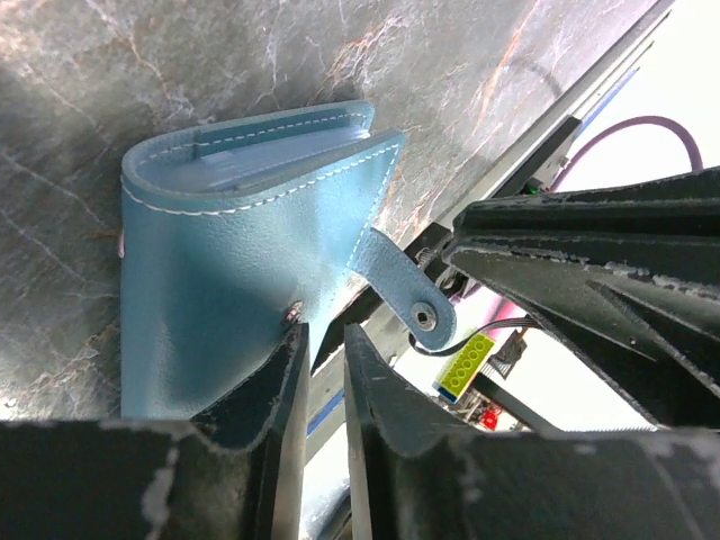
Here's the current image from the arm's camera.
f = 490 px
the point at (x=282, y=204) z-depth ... 3.7in
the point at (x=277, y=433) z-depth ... 2.7in
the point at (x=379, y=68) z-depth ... 5.2in
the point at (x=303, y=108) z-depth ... 4.5in
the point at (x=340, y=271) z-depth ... 5.6in
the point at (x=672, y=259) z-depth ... 4.0in
